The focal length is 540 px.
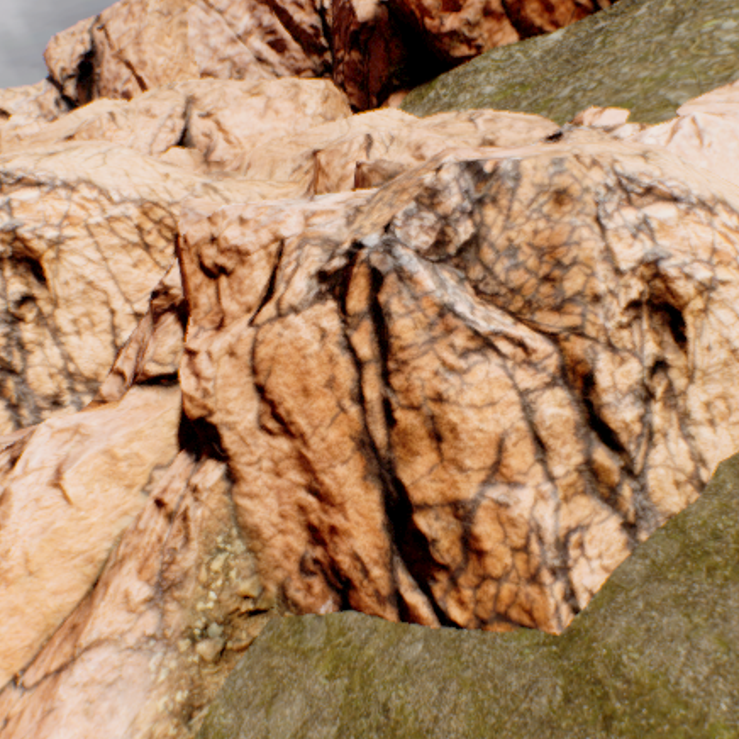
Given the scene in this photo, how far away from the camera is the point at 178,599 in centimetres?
1256

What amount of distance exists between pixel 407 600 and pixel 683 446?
21.1 feet

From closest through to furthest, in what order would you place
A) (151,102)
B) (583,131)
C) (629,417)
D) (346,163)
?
(629,417) < (583,131) < (346,163) < (151,102)

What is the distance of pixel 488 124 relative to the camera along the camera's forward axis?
26.6 m

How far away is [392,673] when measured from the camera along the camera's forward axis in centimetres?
1086

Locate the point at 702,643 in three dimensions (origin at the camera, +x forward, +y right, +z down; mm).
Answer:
(8256, 5198, 4237)

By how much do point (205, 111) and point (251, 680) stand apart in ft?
135

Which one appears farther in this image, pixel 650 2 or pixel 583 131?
pixel 650 2

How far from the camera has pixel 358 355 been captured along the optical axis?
11.6m

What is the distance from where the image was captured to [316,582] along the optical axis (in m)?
12.9

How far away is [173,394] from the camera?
17259mm

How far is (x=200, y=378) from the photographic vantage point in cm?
1383

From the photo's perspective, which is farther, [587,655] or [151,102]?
[151,102]

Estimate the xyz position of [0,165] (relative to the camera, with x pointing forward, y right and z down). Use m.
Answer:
(25.86, -16.76, -9.44)

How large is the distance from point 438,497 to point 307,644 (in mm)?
4706

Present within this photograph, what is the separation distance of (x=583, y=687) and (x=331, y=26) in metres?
70.9

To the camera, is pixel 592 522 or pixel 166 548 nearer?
pixel 592 522

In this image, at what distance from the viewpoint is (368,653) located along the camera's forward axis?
1148cm

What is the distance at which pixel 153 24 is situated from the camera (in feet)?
236

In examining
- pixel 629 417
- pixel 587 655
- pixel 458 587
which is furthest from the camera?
pixel 458 587

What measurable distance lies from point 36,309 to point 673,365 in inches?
1021

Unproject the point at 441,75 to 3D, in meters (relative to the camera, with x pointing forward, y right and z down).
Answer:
(46.87, 6.57, -26.39)

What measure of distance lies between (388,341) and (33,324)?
21.0 metres
